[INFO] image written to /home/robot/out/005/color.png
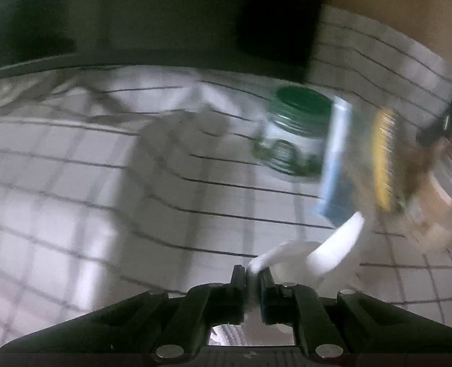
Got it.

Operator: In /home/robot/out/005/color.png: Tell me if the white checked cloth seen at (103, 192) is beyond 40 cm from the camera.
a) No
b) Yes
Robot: a) No
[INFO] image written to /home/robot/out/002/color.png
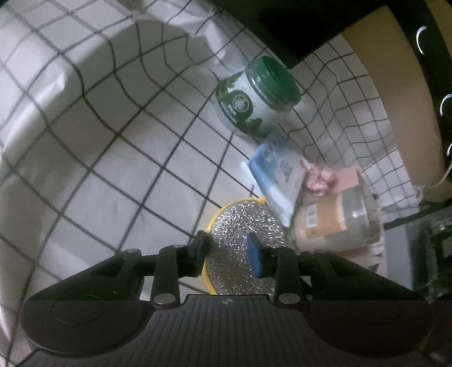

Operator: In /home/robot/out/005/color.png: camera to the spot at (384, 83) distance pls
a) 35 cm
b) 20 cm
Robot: a) 35 cm
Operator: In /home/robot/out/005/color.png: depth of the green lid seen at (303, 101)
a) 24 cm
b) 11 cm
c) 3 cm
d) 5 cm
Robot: a) 24 cm
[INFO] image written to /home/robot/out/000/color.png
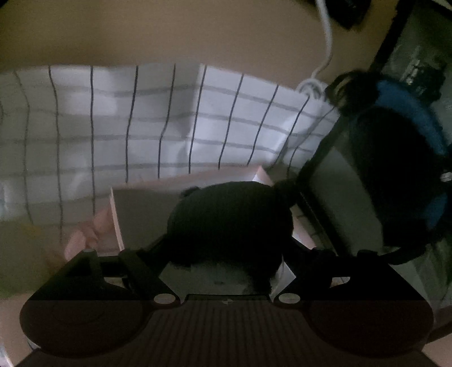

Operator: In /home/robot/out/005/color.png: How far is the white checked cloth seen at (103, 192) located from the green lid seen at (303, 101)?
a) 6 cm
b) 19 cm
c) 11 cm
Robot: b) 19 cm
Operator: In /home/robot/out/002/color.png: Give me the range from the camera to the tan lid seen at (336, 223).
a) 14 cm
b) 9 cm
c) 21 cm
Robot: c) 21 cm
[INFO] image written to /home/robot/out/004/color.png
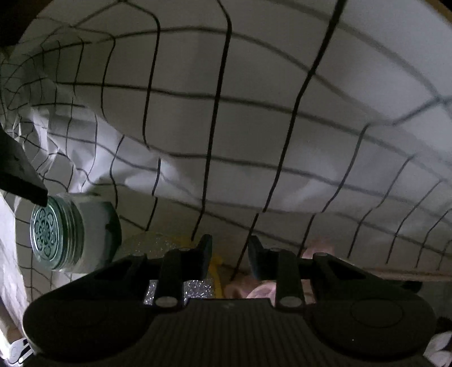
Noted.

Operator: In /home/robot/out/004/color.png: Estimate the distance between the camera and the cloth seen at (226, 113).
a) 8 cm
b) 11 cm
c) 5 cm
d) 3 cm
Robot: b) 11 cm
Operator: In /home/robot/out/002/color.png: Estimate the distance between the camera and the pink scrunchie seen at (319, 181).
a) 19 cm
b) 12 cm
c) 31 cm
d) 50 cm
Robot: c) 31 cm
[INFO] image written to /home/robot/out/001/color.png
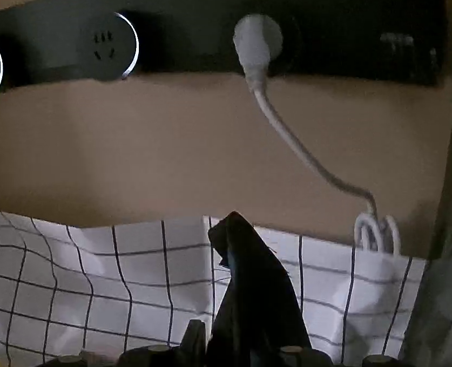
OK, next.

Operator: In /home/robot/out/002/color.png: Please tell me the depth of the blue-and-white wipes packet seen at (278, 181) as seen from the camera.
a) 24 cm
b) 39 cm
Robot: a) 24 cm
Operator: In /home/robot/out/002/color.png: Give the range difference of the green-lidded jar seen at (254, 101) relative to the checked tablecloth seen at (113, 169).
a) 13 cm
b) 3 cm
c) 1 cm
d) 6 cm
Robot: d) 6 cm
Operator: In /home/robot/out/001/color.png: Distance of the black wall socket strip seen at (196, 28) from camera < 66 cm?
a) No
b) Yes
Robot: b) Yes
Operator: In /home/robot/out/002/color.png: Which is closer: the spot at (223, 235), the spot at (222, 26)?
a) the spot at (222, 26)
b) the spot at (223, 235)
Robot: b) the spot at (223, 235)
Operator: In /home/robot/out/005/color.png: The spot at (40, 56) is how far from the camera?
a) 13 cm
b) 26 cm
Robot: b) 26 cm
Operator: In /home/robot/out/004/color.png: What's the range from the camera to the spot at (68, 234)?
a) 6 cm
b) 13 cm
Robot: b) 13 cm
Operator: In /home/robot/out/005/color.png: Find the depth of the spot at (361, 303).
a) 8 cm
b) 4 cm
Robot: a) 8 cm
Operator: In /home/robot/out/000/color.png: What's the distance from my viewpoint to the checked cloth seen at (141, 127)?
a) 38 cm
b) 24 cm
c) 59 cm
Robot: b) 24 cm
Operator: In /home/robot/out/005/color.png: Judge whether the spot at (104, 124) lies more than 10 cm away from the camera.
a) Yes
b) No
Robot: a) Yes
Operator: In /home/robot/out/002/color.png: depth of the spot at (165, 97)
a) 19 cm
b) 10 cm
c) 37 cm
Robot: a) 19 cm
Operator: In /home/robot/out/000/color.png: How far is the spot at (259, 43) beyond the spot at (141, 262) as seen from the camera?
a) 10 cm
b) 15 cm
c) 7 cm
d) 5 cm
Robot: b) 15 cm
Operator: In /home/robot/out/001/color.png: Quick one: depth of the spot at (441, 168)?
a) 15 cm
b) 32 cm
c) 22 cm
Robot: b) 32 cm
